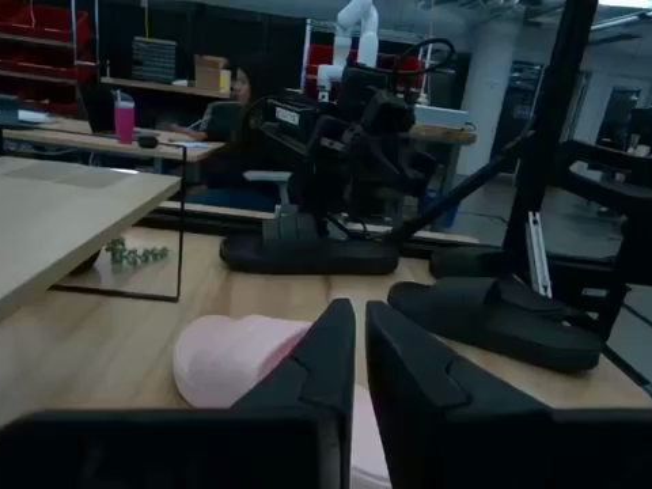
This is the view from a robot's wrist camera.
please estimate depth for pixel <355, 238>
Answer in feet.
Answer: 2.6 feet.
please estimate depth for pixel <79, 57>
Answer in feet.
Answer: 14.1 feet.
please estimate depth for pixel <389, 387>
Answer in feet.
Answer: 0.3 feet.
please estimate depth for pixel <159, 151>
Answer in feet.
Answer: 6.6 feet.
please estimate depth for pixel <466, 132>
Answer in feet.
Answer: 7.8 feet.
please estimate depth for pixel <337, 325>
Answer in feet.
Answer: 0.3 feet.
